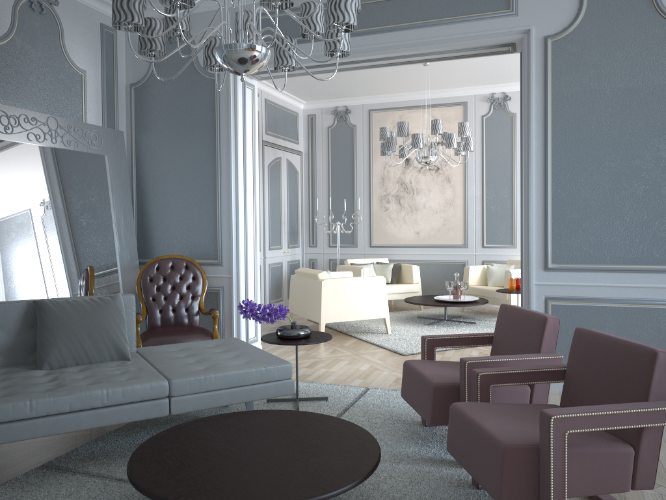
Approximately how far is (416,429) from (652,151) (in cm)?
211

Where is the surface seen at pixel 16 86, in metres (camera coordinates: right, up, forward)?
(-2.01, 0.97, 3.66)

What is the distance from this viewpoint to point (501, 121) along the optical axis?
281 inches

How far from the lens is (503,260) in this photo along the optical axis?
7162 mm

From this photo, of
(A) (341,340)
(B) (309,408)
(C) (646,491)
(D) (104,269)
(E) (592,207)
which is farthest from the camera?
(A) (341,340)

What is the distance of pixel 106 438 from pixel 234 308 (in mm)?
1636

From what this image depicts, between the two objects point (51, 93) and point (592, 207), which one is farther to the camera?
point (51, 93)

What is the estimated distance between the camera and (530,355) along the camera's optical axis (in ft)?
8.16

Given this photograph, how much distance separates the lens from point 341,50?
260 centimetres

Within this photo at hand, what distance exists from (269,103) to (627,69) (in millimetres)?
4501

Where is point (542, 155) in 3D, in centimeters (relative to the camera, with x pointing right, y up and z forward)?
(129, 52, 356)

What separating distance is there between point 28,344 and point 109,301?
0.43 metres

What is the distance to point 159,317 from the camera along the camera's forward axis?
162 inches

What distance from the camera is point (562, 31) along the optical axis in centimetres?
350

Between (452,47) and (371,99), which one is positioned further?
(371,99)

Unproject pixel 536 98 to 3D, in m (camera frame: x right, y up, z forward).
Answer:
(1.26, 0.87, 3.57)

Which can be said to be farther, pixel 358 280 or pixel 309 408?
pixel 358 280

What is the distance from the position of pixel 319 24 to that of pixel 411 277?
15.1ft

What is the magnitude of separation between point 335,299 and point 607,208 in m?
2.50

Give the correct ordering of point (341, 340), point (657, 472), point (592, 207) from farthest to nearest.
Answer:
point (341, 340), point (592, 207), point (657, 472)

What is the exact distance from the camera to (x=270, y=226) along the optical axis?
7055 mm

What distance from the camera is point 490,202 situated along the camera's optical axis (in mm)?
7198

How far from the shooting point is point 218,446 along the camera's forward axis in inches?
82.1
